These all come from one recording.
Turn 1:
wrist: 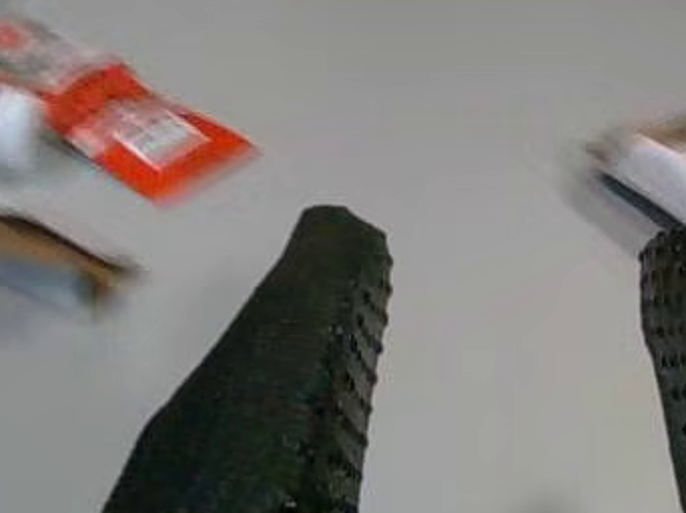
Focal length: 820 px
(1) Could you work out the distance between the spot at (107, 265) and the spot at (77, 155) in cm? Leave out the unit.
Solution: 7.0
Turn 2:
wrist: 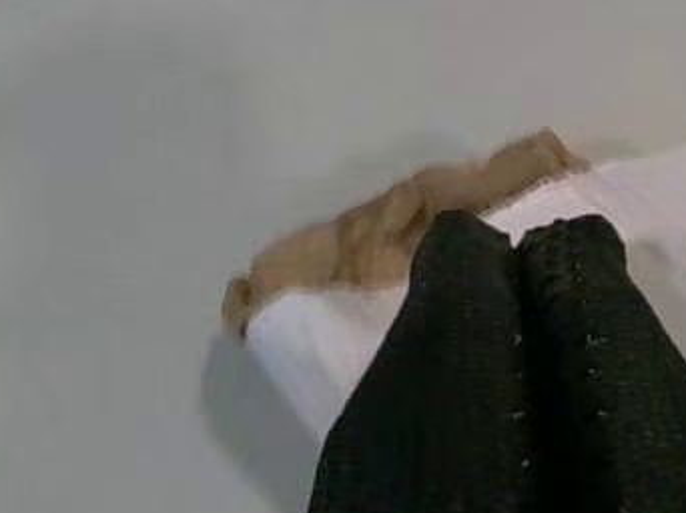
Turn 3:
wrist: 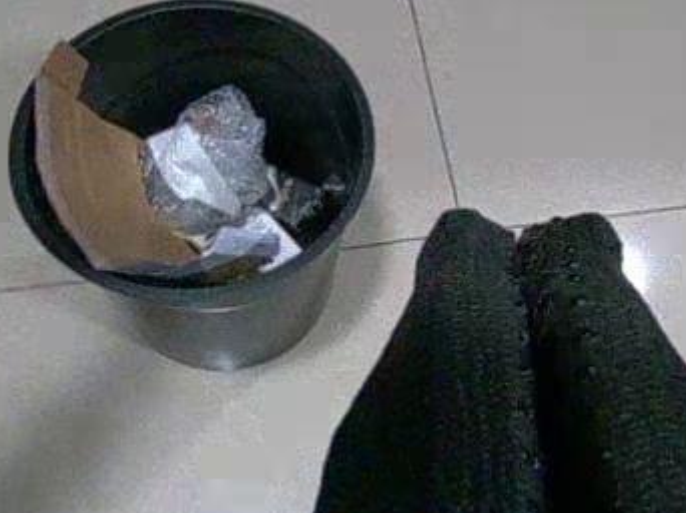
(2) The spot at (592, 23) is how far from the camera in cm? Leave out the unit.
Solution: 95.0
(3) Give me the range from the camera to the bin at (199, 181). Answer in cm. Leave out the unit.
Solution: 70.7
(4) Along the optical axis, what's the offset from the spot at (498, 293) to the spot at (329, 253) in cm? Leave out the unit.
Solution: 52.1
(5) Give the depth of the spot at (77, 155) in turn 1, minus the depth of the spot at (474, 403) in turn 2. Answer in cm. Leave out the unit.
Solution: 25.7
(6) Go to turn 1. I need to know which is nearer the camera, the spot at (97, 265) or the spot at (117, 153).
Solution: spot at (97, 265)
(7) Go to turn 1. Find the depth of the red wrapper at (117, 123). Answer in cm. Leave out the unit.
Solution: 32.9
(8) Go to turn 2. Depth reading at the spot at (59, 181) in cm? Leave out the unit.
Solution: 17.7
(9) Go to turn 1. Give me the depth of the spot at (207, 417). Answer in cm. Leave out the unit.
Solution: 6.7
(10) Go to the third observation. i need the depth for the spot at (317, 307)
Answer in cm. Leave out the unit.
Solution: 75.3
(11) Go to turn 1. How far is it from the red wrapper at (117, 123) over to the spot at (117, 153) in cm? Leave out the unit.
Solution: 1.9
